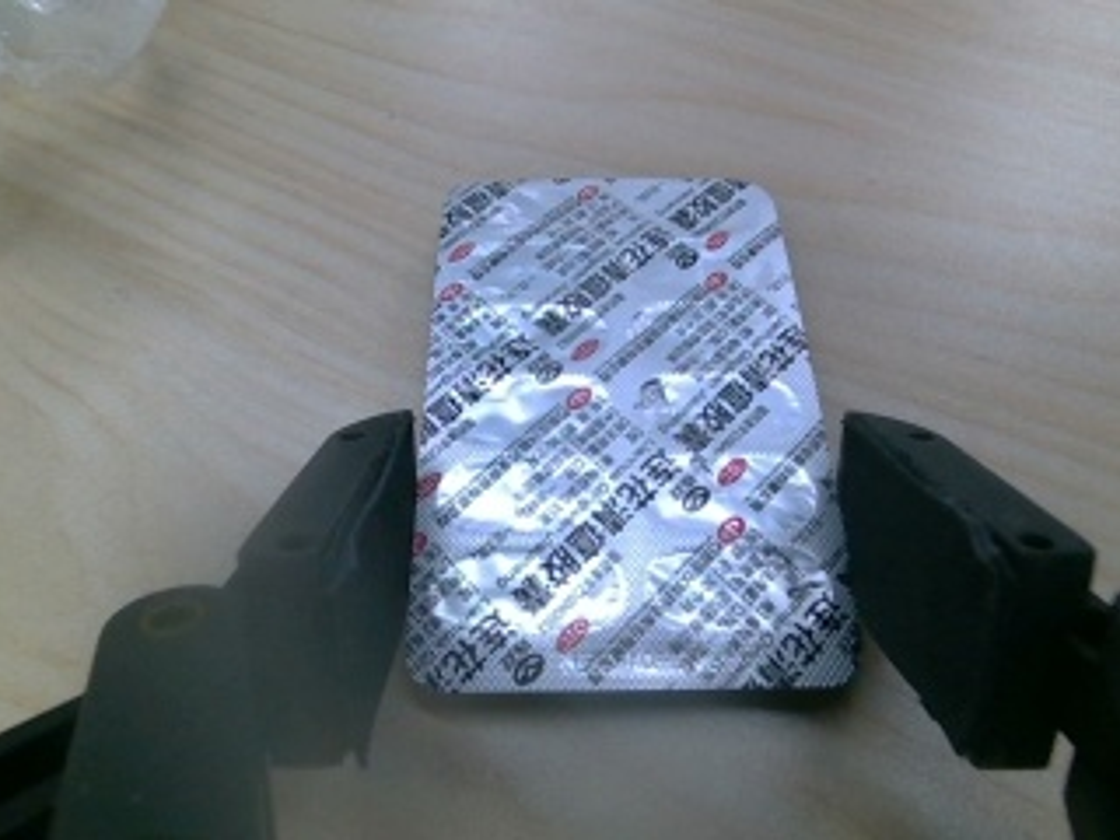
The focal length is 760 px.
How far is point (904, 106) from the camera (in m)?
0.153
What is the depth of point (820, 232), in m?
0.138
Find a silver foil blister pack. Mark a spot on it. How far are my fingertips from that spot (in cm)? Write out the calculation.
Where the fingertips would meet: at (618, 463), depth ≈ 11.2 cm
Silver foil blister pack: at (628, 547), depth ≈ 8.4 cm
Forward = object depth - fingertip depth = 8.4 - 11.2 = -2.8 cm
Right of the fingertips ≈ -0.1 cm
Down from the fingertips ≈ 0.8 cm
Straight-line distance = sqrt(forward^2 + right^2 + down^2) = sqrt((-2.8)^2 + (-0.1)^2 + 0.8^2) = 2.9 cm
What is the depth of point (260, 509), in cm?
11.6
